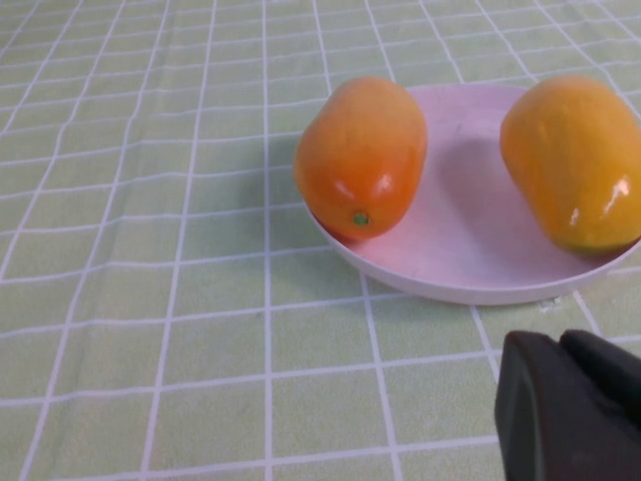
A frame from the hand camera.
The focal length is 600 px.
Out of the pink plate at (471,230) and the point at (206,354), the one further from the camera is the pink plate at (471,230).
Seen from the camera, the point at (243,314) lies at a depth of 29.3 cm.
The scene depth at the point at (437,49) is 48.6 cm.
